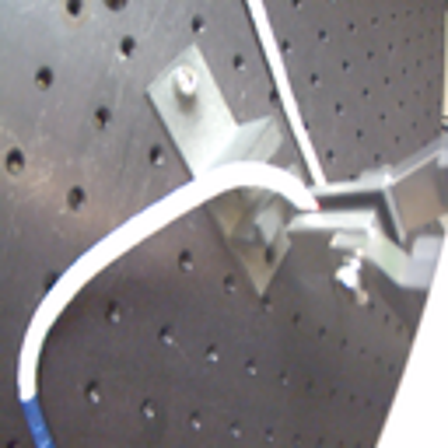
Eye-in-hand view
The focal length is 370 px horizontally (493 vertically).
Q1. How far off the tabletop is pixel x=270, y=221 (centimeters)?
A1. approximately 2.8cm

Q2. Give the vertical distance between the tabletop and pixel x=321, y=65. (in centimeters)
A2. approximately 0.0cm

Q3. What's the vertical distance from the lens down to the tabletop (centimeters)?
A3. approximately 13.1cm

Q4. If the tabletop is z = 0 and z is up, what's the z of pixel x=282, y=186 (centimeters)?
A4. approximately 3.8cm

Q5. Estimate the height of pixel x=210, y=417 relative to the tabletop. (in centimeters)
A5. approximately 0.0cm

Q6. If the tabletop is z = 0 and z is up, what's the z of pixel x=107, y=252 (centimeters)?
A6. approximately 1.7cm

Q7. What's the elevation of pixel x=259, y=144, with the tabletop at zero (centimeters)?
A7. approximately 2.7cm

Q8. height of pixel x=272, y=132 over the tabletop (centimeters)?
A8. approximately 2.7cm

